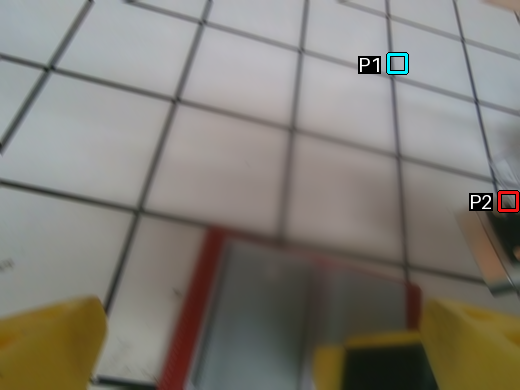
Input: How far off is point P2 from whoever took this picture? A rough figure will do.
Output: Its depth is about 13 cm.
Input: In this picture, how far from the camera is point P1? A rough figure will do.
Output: 34 cm from the camera.
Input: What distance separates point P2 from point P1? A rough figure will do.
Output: About 26 cm.
